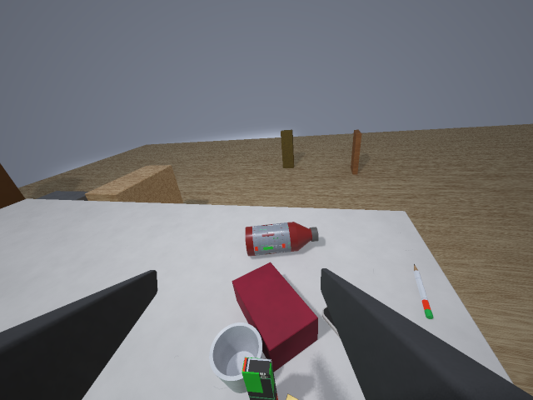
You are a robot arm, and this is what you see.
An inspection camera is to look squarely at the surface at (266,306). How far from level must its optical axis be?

90 deg

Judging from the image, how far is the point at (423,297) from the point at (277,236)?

0.25 m

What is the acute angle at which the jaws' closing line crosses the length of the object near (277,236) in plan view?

1 deg

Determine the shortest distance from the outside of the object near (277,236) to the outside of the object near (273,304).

0.06 m

